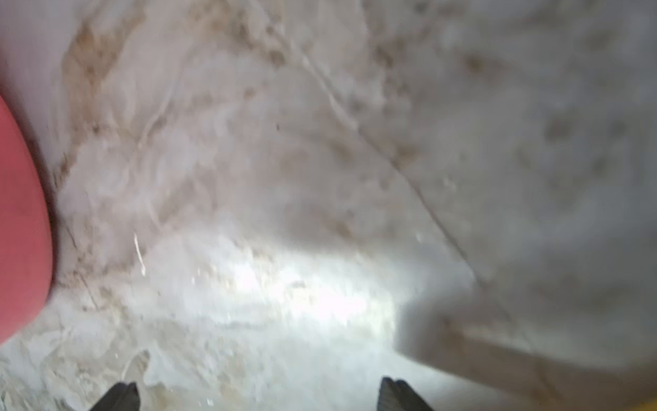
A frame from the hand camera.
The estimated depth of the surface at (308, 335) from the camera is 121 mm.
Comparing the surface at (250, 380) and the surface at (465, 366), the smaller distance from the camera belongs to the surface at (465, 366).
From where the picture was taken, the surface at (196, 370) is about 146 mm away.
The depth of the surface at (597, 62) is 79 mm.
